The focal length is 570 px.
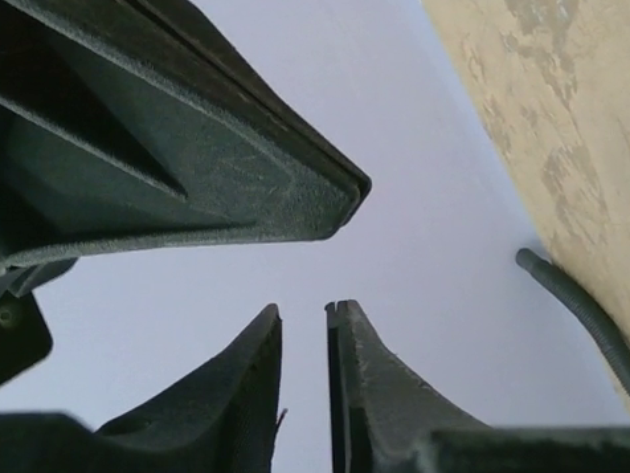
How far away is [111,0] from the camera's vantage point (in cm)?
11.4

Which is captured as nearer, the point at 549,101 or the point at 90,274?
the point at 549,101

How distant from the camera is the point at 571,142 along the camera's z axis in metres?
0.484

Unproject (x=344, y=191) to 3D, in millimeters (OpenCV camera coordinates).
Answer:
(6, -8, 105)

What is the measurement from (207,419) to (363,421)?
0.022m

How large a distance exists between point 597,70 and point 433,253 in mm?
304

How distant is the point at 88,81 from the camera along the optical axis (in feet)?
0.390

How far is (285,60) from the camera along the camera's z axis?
0.707m

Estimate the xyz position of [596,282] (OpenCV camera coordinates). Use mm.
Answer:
(278, 46, 547)

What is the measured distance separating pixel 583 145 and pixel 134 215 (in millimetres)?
439

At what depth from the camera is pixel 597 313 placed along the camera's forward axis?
551mm

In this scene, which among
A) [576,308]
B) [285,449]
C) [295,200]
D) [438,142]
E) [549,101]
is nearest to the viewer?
[295,200]

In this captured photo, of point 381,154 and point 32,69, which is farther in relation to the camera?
point 381,154

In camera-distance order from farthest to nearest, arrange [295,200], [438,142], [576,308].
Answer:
[438,142], [576,308], [295,200]

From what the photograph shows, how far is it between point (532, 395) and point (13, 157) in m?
0.631

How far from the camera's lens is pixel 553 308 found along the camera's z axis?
0.653 metres

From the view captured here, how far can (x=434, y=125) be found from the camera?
68.9 centimetres

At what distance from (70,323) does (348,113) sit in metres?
0.408

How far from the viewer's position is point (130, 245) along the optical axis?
0.126 metres

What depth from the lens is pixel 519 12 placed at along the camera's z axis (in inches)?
18.68

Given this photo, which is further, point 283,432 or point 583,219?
point 283,432

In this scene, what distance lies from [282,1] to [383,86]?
17.1 cm

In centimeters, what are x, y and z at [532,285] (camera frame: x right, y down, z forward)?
(25.6, 5.7, 65.7)
